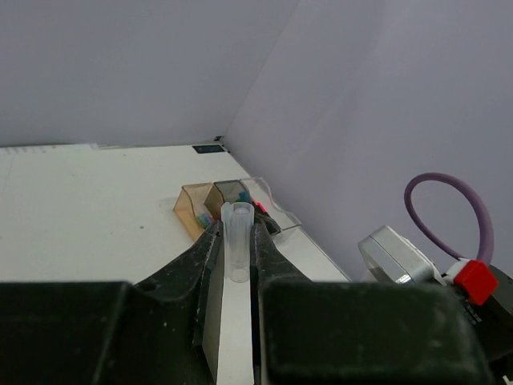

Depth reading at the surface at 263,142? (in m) 0.913
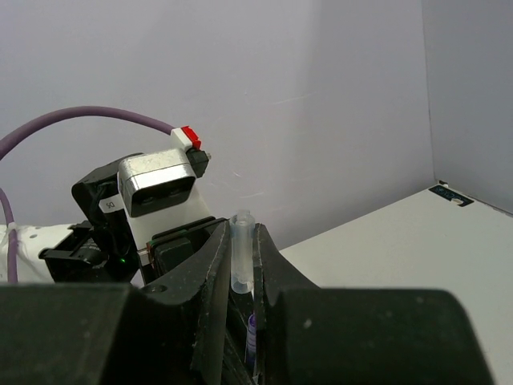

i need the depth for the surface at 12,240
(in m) 0.320
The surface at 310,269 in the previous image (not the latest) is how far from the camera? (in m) 0.724
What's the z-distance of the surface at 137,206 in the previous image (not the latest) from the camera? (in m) 0.598
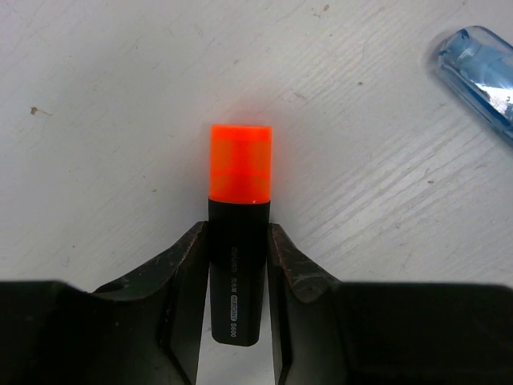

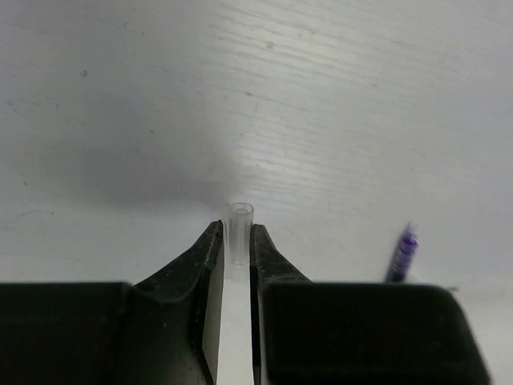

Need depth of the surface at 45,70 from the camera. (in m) 0.132
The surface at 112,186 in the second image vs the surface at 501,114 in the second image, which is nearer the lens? surface at 112,186 in the second image
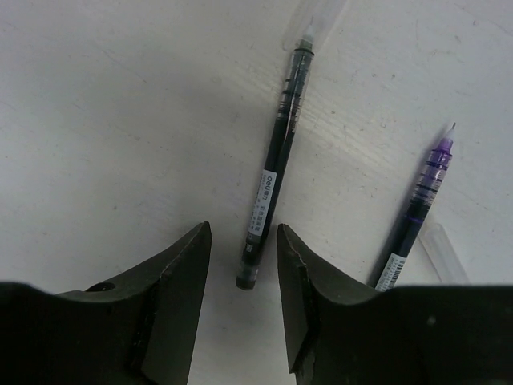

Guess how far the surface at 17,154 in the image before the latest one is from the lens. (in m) 0.144
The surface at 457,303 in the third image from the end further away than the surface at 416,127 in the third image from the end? No
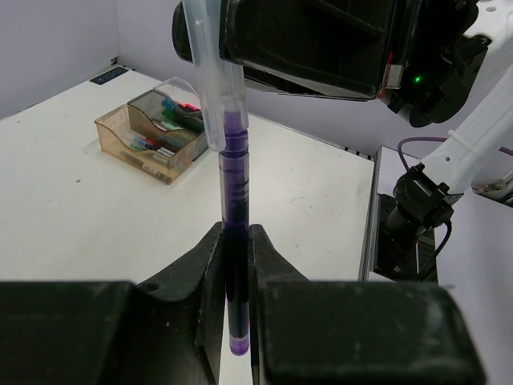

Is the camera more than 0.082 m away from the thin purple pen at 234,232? Yes
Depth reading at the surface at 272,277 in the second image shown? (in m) 0.085
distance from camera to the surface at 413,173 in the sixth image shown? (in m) 0.478
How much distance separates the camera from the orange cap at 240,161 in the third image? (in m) 0.128
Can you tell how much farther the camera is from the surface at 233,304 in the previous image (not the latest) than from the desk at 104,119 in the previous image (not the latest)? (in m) 0.022
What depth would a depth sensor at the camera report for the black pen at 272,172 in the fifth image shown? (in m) 0.140
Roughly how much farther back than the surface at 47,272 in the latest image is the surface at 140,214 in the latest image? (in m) 0.094
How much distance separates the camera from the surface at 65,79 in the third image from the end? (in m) 0.134
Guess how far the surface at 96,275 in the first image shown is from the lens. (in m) 0.460
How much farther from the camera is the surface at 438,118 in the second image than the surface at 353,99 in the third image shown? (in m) 0.608
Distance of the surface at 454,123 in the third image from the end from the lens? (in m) 0.175
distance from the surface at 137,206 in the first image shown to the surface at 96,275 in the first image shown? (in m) 0.168
